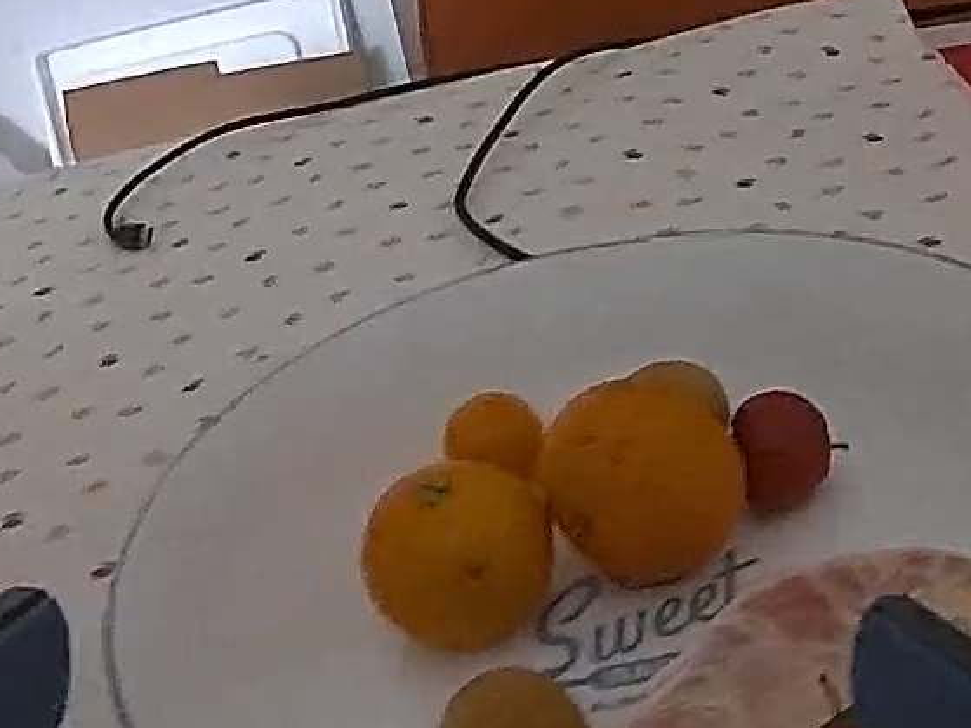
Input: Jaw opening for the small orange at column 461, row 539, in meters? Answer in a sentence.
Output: The true width of the small orange at column 461, row 539 is 0.038 m.
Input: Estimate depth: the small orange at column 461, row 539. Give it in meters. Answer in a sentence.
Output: Relative to the camera, the small orange at column 461, row 539 sits at a depth of 0.248 m.
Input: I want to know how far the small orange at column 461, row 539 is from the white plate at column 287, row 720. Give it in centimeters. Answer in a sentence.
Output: The segment joining the small orange at column 461, row 539 and the white plate at column 287, row 720 has a length of 4.9 cm.
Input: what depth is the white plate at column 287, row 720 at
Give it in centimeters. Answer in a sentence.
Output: The white plate at column 287, row 720 lies at roughly 23.9 cm from the camera.
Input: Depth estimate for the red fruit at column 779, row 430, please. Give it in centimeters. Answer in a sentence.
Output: Measured from the camera, the red fruit at column 779, row 430 is 26.6 cm away.
